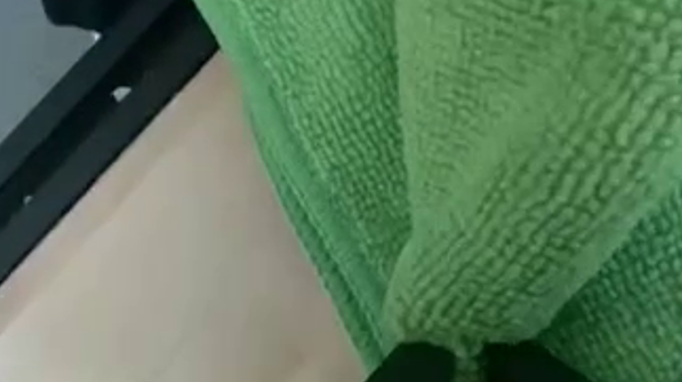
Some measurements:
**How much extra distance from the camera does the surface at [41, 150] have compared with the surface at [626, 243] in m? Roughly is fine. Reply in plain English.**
0.04 m behind.

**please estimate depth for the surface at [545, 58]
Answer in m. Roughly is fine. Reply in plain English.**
Looks like 0.09 m.

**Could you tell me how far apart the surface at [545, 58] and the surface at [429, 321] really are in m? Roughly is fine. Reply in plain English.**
Somewhere around 0.04 m.

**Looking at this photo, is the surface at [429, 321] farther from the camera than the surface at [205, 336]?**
no

